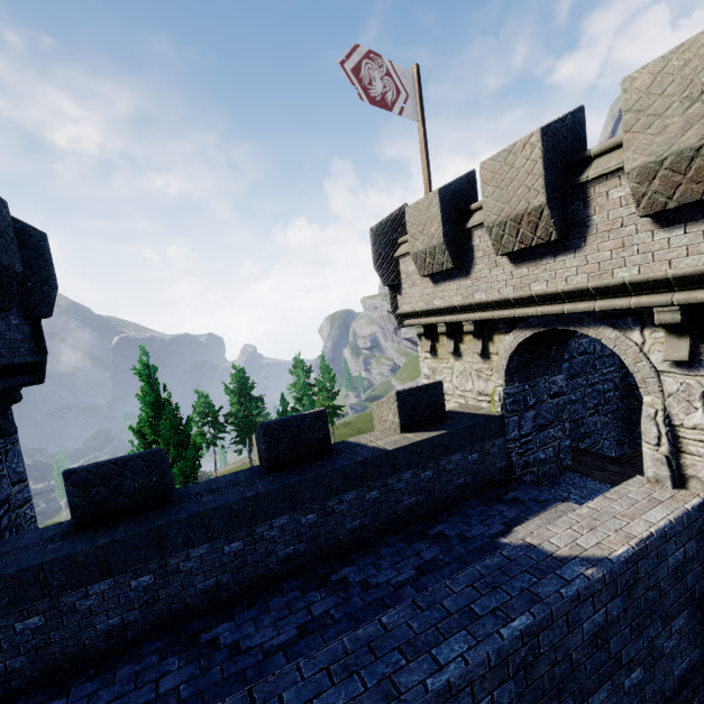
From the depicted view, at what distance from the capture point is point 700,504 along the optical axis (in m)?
5.28

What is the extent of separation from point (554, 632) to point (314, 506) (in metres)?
3.91

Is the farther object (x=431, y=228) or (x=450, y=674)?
(x=431, y=228)

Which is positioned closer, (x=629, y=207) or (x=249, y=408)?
(x=629, y=207)

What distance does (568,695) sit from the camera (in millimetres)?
4018

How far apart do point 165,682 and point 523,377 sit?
28.2 feet

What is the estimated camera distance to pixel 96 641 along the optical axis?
5132 mm

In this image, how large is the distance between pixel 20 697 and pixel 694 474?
33.0 feet

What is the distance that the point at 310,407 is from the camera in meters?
40.4

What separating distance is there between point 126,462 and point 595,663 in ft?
22.9

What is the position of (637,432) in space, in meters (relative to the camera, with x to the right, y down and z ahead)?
(10.65, 3.03, 13.39)

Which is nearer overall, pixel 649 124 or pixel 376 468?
pixel 649 124

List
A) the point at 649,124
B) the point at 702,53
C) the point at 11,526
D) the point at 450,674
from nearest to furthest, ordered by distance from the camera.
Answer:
1. the point at 450,674
2. the point at 702,53
3. the point at 649,124
4. the point at 11,526

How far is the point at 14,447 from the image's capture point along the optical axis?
692 centimetres

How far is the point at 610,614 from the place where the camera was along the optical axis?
4.33m

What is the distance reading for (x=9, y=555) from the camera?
16.8 feet

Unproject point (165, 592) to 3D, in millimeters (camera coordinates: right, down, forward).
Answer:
(-2863, 3695, 5504)

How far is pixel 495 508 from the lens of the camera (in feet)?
25.1

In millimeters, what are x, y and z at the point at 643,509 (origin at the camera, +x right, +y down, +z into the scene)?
(4310, 2324, 5285)

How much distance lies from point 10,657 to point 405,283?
10462 mm

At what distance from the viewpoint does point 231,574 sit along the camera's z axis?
5.92m

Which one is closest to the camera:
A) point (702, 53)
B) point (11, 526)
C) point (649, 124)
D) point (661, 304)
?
point (702, 53)

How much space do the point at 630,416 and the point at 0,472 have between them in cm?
1809
